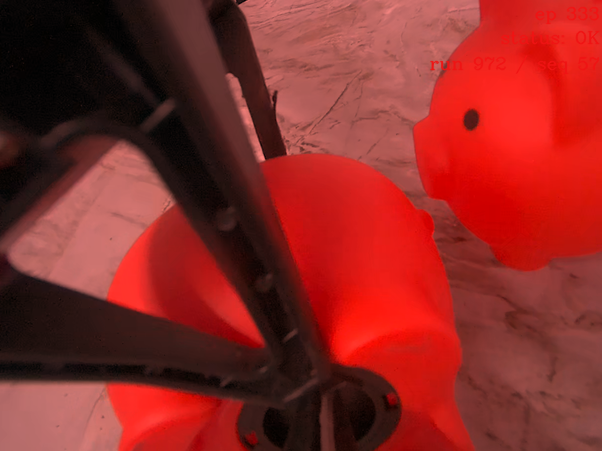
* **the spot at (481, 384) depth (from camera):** 5.5 inches
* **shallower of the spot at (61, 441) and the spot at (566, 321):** the spot at (566, 321)
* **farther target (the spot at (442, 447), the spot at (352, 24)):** the spot at (352, 24)
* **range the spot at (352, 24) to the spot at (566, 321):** 13.8 inches
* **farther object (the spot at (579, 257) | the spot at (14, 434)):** the spot at (14, 434)
